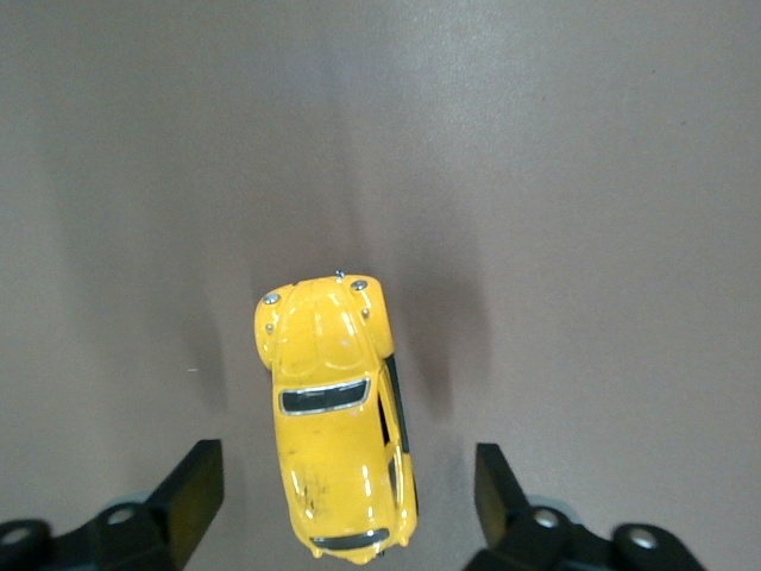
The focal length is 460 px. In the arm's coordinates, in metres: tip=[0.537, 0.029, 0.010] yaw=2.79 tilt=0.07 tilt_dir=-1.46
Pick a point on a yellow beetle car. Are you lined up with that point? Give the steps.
Yellow beetle car: at (321, 330)
Spot straight below the gripper: (353, 454)
Offset right in the picture ≈ -0.009 m
Offset up in the picture ≈ 0.046 m
Picture right, in the arm's axes = (cos(yaw), sin(yaw)) = (cos(2.79), sin(2.79)) = (-0.939, 0.344)
Picture up, in the arm's axes = (-sin(yaw), cos(yaw)) = (-0.344, -0.939)
Move = offset right * picture right + offset up * picture up = -0.009 * (-0.939, 0.344) + 0.046 * (-0.344, -0.939) = (-0.007, -0.046) m
Target = tip + move = (0.537, 0.029) + (-0.007, -0.046) = (0.530, -0.017) m
Length of the move = sqrt((-0.007)^2 + (-0.046)^2) = 0.047 m
Lined up (within 0.02 m)? 0.047 >= 0.02, so no
